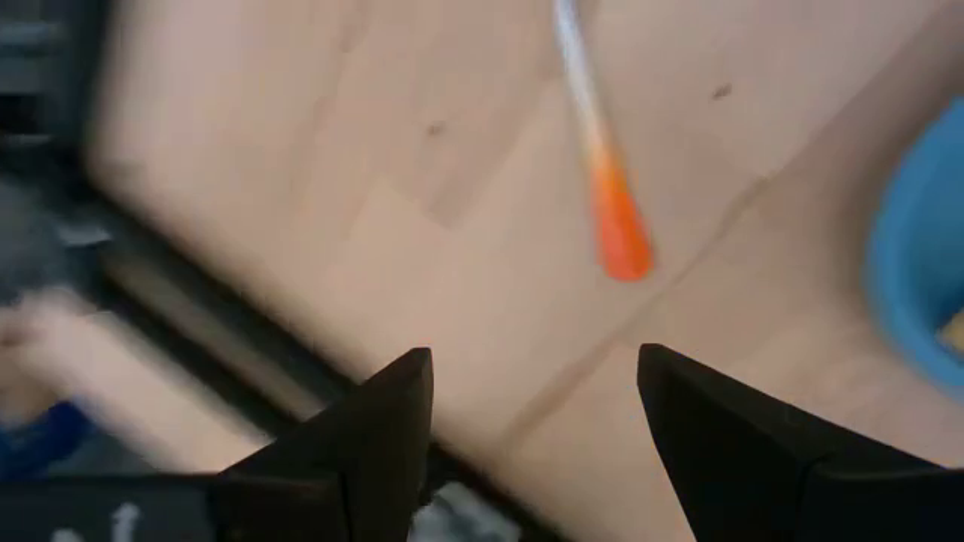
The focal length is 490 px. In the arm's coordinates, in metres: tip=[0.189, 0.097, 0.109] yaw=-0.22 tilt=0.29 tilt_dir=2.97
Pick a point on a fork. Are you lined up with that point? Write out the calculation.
Fork: pixel (598, 179)
Going straight down, the gripper lands at: (589, 221)
Error right in the picture ≈ 0.003 m
Error up in the picture ≈ 0.019 m
Picture right, in the arm's axes = (cos(yaw), sin(yaw)) = (cos(-0.22), sin(-0.22)) = (0.976, -0.218)
Picture up, in the arm's axes = (-sin(yaw), cos(yaw)) = (0.218, 0.976)
Move = error right × picture right + error up × picture up = 0.003 × (0.976, -0.218) + 0.019 × (0.218, 0.976) = (0.007, 0.018) m
Target = tip + move = (0.189, 0.097) + (0.007, 0.018) = (0.196, 0.115) m
Length of the move = √(0.007² + 0.018²) = 0.019 m
Lined up (within 0.02 m)? 0.019 < 0.02, so yes
